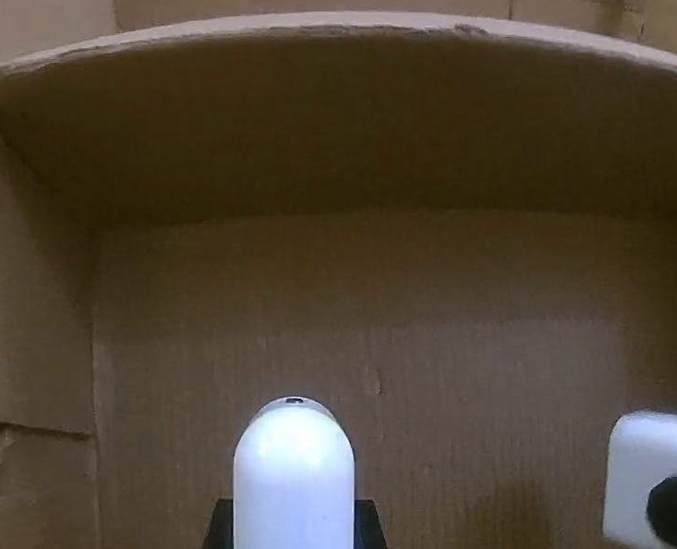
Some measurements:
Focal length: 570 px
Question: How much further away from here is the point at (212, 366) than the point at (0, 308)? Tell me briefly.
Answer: Just about 2.8 inches.

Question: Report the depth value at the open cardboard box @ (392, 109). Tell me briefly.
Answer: Approximately 6.1 inches.

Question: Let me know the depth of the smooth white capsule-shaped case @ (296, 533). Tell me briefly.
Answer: 3.2 inches or so.

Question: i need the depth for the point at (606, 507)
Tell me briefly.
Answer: About 6.1 inches from the camera.

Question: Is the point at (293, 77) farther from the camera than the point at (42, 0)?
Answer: no

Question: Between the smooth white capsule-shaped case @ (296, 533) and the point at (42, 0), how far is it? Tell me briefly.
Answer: ~7.6 inches

